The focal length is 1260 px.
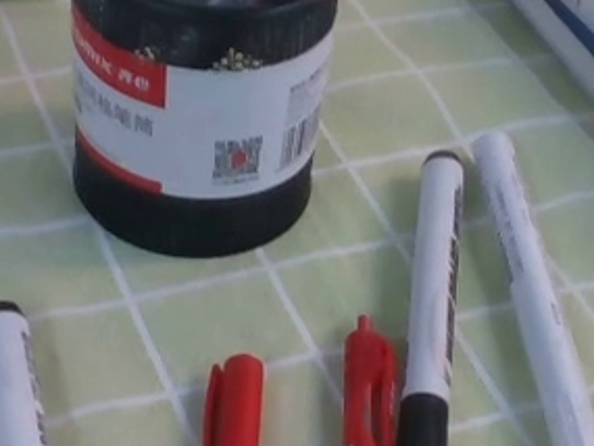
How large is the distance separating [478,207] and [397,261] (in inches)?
1.66

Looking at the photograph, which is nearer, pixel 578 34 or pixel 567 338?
pixel 567 338

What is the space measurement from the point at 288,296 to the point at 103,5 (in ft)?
0.365

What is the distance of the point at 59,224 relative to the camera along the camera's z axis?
1.377ft

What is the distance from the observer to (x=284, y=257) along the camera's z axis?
0.420 m

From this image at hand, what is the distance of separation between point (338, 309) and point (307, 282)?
15 mm

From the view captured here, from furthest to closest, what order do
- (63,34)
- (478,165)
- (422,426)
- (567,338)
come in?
(63,34) > (478,165) > (567,338) > (422,426)

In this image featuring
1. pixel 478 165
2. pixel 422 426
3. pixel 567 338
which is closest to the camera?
pixel 422 426

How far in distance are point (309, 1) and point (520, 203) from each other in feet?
0.386

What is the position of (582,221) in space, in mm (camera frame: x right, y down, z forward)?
(101, 0, 449)

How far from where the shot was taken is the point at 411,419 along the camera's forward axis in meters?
0.360

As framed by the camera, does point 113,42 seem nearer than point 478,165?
Yes

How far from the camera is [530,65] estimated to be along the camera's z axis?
1.689ft

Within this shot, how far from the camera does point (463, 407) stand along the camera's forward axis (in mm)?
382

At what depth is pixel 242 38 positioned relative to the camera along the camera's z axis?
0.355 meters

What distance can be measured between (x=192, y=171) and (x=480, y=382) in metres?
0.110

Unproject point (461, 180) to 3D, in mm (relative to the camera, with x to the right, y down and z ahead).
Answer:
(58, -15, 444)

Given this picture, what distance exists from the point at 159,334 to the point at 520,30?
22.8 cm

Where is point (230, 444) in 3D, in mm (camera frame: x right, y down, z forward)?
(-19, 62, 349)

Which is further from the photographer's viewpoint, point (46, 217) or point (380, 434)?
point (46, 217)

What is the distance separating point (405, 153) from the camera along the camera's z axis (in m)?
0.467

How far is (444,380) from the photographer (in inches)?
14.67

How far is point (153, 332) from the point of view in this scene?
0.390 m
